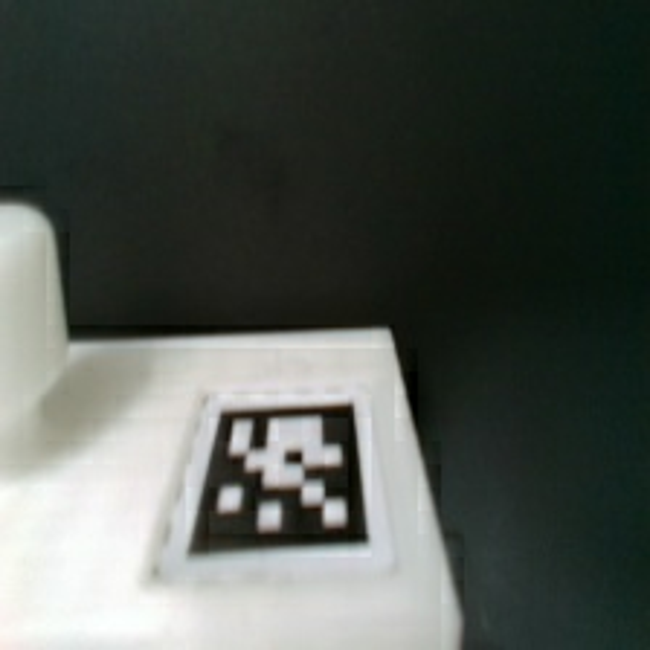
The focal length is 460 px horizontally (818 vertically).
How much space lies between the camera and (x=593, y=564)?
0.101 meters

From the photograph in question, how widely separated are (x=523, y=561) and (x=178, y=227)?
8.2 centimetres

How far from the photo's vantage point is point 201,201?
0.087 m

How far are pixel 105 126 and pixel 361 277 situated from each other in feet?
0.164

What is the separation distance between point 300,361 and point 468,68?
43mm

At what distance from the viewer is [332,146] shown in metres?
0.086

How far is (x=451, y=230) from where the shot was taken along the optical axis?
0.089 meters

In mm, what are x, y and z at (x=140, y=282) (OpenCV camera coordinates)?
(-37, -4, 89)

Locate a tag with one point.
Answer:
(285,474)

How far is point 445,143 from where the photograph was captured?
3.40 inches

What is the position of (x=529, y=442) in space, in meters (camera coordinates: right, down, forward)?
(0.042, 0.014, 0.096)

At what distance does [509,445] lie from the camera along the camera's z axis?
0.315ft

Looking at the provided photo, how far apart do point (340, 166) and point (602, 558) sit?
0.075 meters

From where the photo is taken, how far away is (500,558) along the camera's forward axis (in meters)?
0.100

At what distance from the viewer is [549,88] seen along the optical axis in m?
0.085
